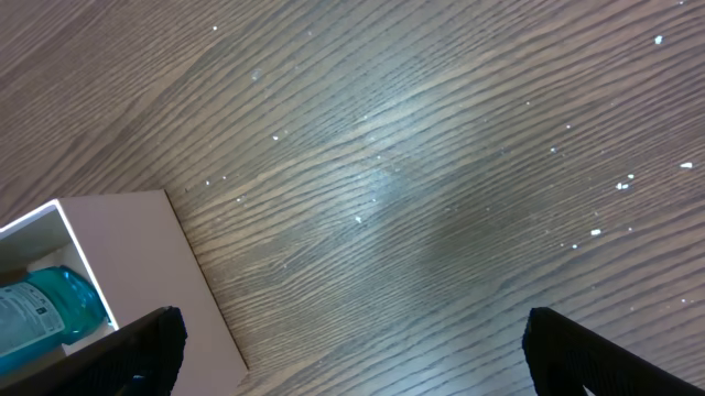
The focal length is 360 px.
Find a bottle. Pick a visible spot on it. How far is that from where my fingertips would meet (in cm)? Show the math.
Where the fingertips would meet: at (348, 327), depth ≈ 9.5 cm
Bottle: at (52, 311), depth ≈ 31.0 cm
Ahead = object depth − fingertip depth = 31.0 − 9.5 = 21.5 cm
Right of the fingertips ≈ -26.0 cm
Down from the fingertips ≈ 6.7 cm
Distance = √(ahead² + right² + down²) = √(21.5² + (-26.0)² + 6.7²) = 34.4 cm
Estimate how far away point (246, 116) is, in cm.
31.0
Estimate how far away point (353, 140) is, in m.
0.294
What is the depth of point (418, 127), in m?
0.284
